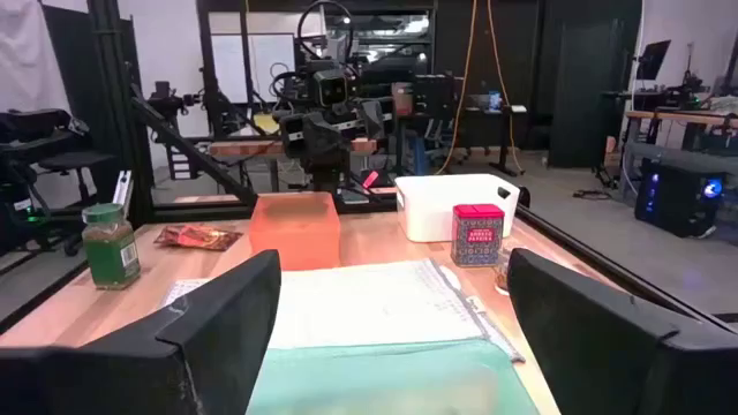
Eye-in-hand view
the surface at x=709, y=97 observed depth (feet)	10.5
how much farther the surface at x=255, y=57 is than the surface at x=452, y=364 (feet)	12.5
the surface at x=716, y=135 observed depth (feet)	9.5
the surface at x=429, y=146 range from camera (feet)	15.3
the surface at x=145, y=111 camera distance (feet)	2.2
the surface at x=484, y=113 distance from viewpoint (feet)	14.9
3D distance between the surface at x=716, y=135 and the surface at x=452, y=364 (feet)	12.3
